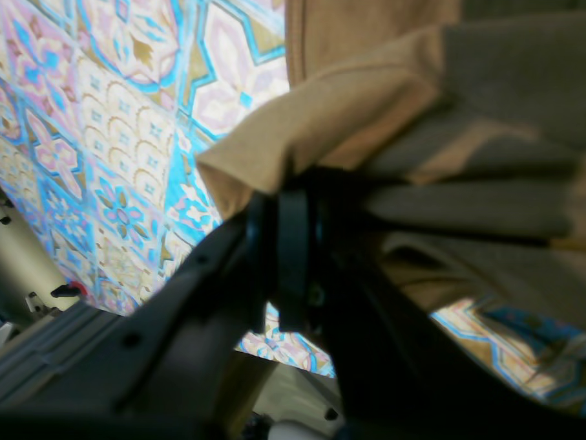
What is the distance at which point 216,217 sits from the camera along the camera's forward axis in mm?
250

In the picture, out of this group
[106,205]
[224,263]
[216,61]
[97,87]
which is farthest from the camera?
[106,205]

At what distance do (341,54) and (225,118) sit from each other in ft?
0.257

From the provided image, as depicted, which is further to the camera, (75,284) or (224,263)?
(75,284)

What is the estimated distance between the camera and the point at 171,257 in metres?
0.314

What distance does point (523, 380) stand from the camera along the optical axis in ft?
0.596

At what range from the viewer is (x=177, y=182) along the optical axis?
0.827ft

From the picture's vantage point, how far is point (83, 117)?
0.273 meters

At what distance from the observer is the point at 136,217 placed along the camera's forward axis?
311 mm

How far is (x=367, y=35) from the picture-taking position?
138 mm

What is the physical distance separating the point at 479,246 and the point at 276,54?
0.119 m

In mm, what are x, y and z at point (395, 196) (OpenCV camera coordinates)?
(38, -9, 130)

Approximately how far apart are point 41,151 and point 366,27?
1.129 ft

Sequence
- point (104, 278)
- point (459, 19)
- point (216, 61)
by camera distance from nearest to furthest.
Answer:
point (459, 19) → point (216, 61) → point (104, 278)

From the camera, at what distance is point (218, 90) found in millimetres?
190

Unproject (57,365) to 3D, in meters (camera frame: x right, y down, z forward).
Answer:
(-0.354, 0.219, 0.514)

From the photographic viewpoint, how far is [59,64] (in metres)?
0.253

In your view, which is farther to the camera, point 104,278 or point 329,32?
point 104,278

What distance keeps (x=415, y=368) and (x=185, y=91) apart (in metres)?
0.194

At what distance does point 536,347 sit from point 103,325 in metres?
0.578

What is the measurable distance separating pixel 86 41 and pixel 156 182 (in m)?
0.100

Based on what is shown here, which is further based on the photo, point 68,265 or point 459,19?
point 68,265

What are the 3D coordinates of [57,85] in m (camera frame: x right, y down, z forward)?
(-0.181, -0.104, 0.268)
